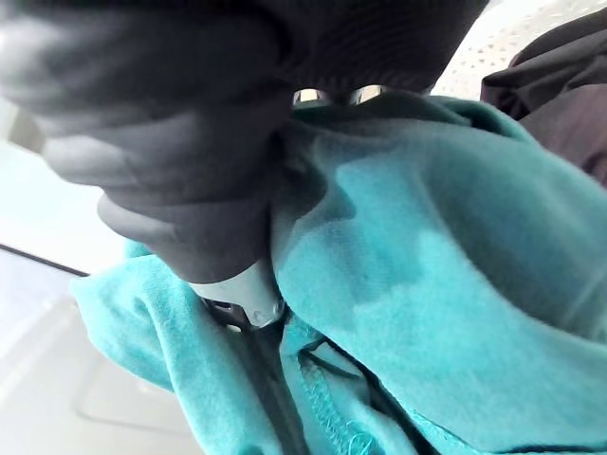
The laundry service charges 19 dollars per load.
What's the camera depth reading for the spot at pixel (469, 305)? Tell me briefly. 0.064 metres from the camera.
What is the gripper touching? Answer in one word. Fabric
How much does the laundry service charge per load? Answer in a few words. 19 dollars
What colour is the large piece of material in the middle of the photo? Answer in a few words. Teal or turquoise
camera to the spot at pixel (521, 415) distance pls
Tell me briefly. Roughly 0.066 metres from the viewpoint.
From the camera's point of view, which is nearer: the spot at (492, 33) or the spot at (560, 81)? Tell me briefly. The spot at (560, 81), by the look of it.
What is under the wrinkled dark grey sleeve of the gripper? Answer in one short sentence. Teal cloth is under the dark grey sleeve.
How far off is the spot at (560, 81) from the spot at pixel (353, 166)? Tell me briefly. The distance is about 0.181 metres.
